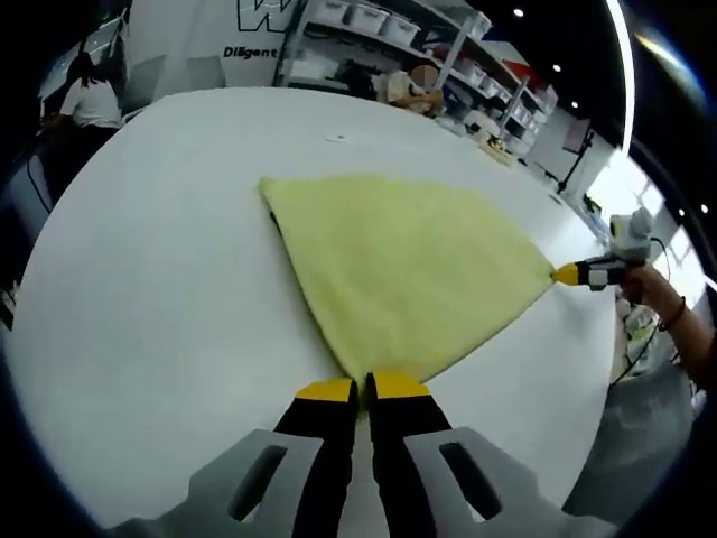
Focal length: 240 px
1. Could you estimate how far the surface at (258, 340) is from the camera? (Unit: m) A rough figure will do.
Roughly 0.12 meters
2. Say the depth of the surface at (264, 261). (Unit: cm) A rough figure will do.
Roughly 16 centimeters
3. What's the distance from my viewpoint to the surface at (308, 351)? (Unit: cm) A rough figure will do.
Roughly 13 centimeters
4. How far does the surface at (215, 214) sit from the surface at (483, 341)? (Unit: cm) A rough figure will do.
Roughly 25 centimeters
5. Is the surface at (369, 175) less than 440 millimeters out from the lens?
Yes
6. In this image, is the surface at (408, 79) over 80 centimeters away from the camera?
Yes
